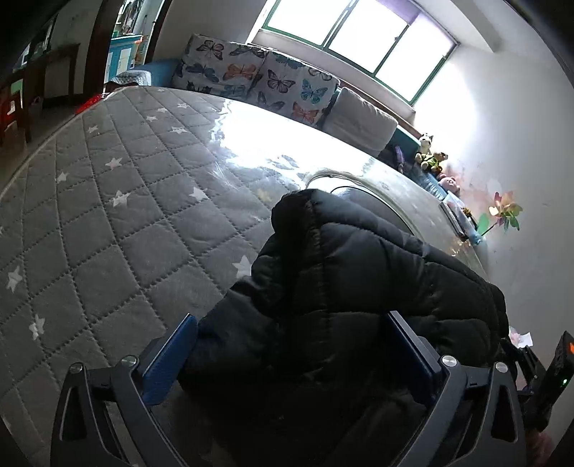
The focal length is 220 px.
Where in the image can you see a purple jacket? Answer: no purple jacket in view
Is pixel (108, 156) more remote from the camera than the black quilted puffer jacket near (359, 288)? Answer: yes
